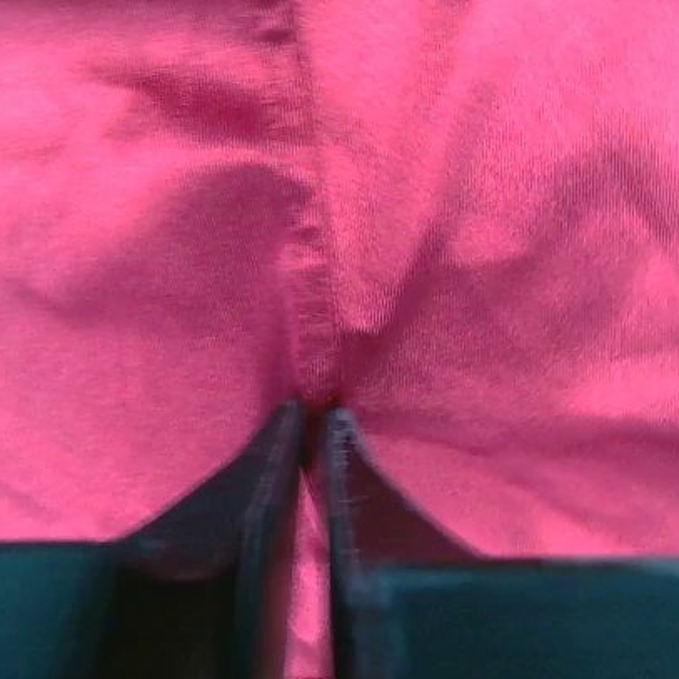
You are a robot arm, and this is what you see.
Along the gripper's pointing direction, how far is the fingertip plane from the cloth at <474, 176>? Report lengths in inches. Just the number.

1.2

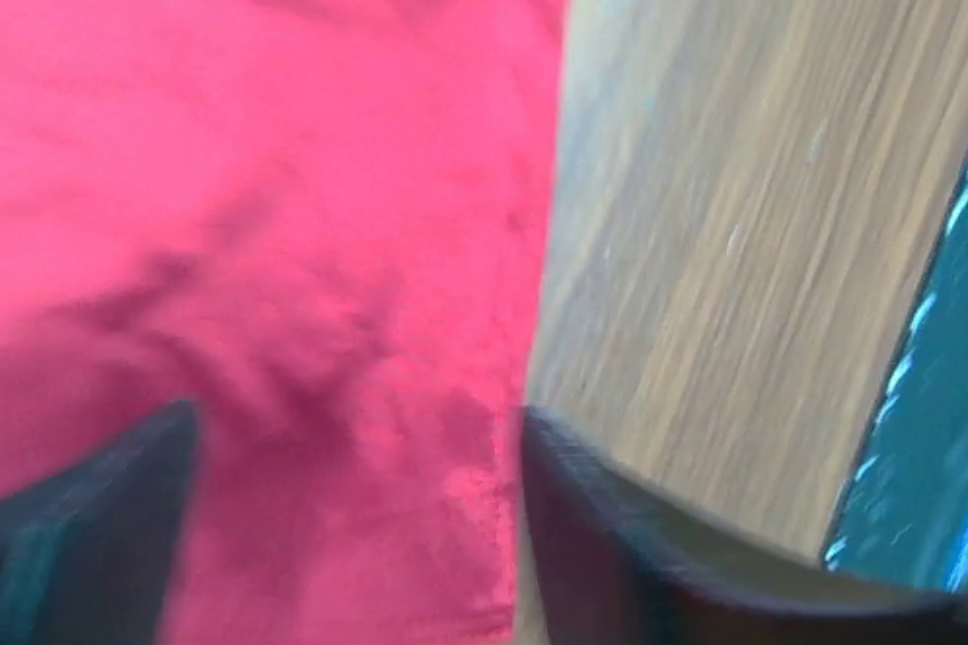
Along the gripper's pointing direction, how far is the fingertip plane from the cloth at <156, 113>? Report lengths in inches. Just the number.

3.0

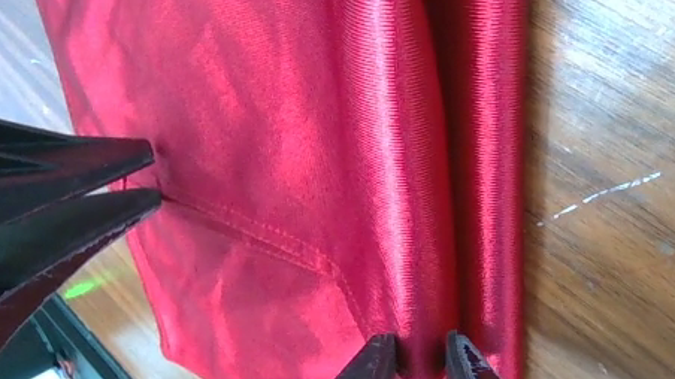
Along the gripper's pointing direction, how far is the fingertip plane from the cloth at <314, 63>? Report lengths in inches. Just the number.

2.6

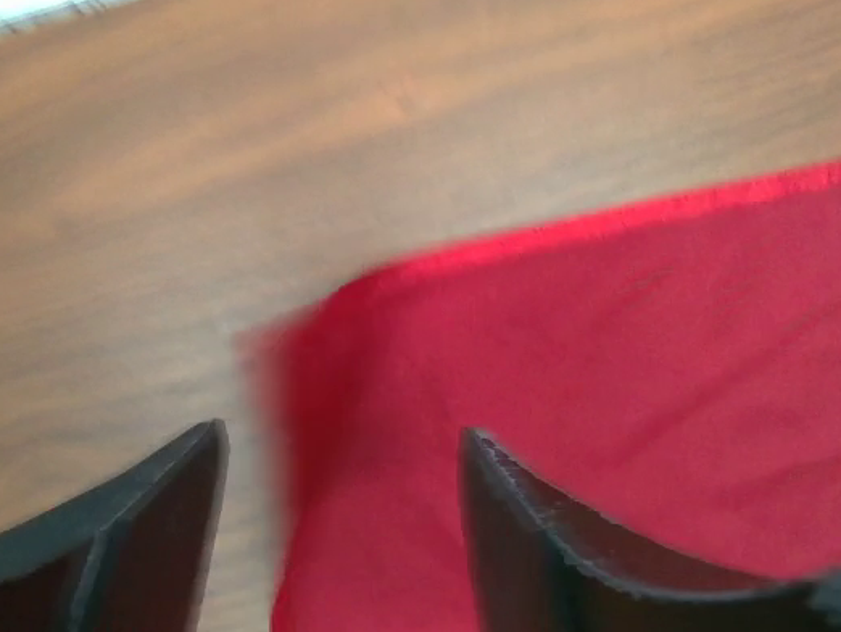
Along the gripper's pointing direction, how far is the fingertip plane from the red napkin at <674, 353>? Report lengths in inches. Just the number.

2.0

